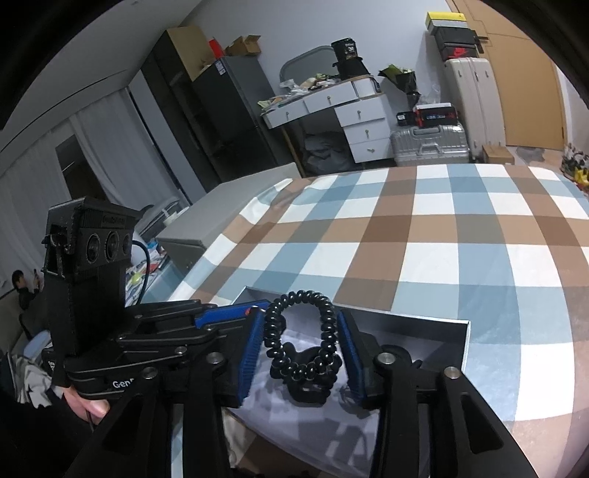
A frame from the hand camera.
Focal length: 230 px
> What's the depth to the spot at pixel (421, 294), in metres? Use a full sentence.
The distance between the lens and the spot at pixel (421, 294) is 0.192 m.
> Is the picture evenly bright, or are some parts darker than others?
It is uneven, with the gripper in the foreground quite dark and the wall at the back brighter.
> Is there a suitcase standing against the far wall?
Yes, a pale suitcase is standing near the door.
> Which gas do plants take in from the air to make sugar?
Carbon dioxide
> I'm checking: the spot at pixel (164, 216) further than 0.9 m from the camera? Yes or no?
Yes
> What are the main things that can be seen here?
There is a black gripper with blue pads, a dark beaded loop, an open box, a checked tablecloth, a white desk with drawers, a dark cabinet, cases, curtains and a door.
